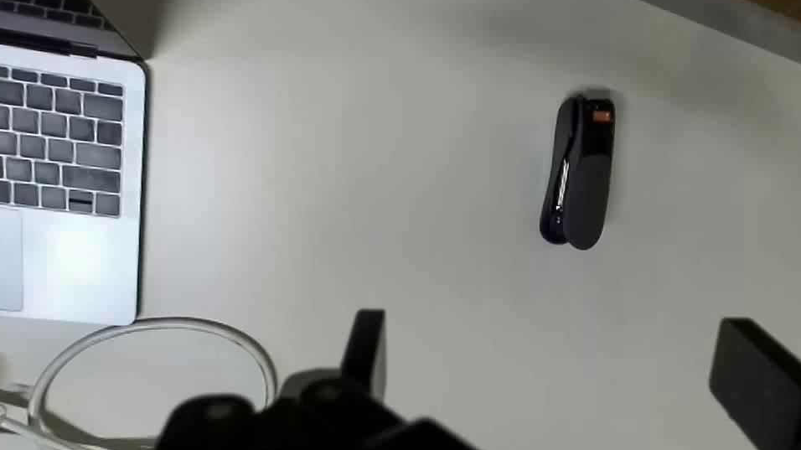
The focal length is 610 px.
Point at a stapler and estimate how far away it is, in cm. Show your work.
Position in the image: (584, 172)
Edges: (568, 244), (592, 95)
Span in the image = √((592 − 568)² + (244 − 95)²) = 151 px
True span ≈ 12.5 cm
Distance from the camera = focal length × true span ÷ span in the image = 610 × 12.5 ÷ 151 = 50.5 cm
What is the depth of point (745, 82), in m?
0.569
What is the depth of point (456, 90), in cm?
52.1
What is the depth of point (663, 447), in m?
0.682
